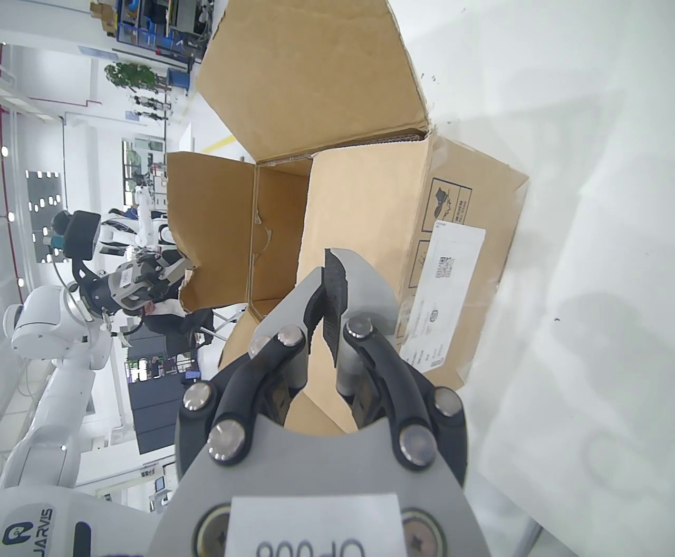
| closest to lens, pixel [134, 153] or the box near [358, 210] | box near [358, 210] |
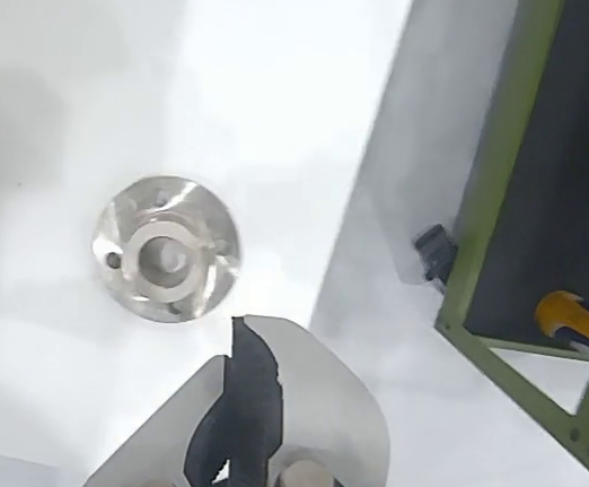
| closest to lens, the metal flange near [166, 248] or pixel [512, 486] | metal flange near [166, 248] |
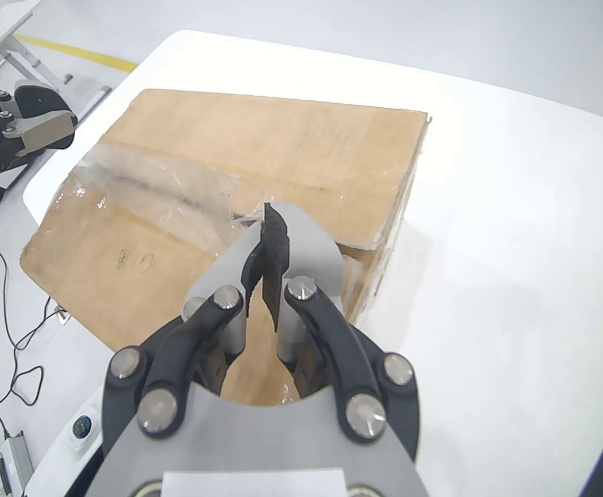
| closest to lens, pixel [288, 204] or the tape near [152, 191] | pixel [288, 204] |
